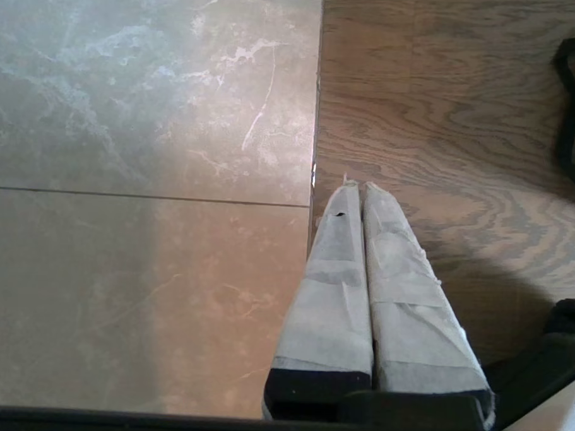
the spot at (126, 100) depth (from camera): 61.4 cm
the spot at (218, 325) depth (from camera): 61.2 cm
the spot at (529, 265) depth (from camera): 55.6 cm
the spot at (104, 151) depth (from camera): 62.2 cm
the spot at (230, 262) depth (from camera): 60.5 cm
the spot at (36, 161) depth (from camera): 63.7 cm
